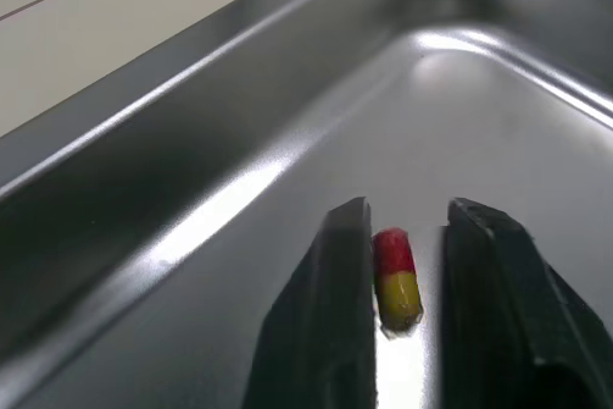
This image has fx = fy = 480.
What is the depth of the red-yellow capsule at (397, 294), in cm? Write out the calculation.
True span ≈ 1.9 cm
Edges: (387, 230), (404, 330)
Span in pixels = sqrt((404 - 387)^2 + (330 - 230)^2) = 101 px
Distance = focal length * true span / span in pixels = 480 * 1.9 / 101 = 9.0 cm
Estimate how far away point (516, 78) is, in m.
0.133
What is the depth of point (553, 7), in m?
0.129
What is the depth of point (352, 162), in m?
0.114
